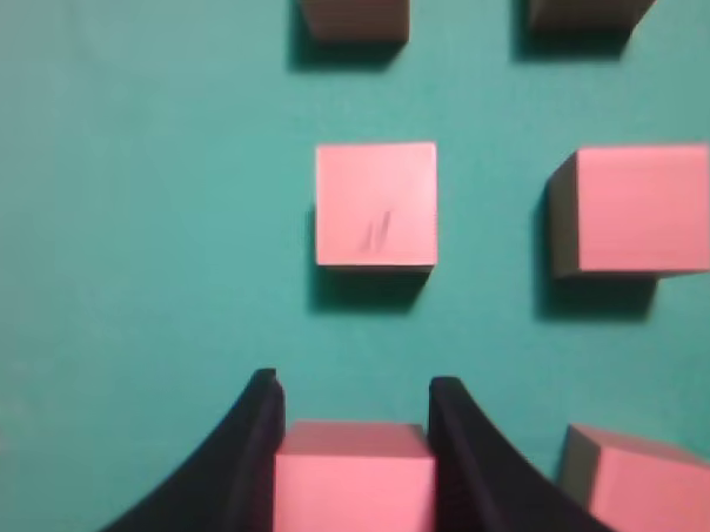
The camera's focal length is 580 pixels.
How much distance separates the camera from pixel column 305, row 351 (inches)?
7.1

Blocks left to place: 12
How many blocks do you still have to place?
12 blocks

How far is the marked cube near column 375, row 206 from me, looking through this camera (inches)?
5.7

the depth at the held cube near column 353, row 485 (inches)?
4.1

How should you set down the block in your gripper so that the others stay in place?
Lower it slowly into clear space

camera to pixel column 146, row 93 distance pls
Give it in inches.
7.5

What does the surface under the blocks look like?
A plain teal-green surface

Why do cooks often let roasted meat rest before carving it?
Resting helps the meat hold on to its juices when it is cut.

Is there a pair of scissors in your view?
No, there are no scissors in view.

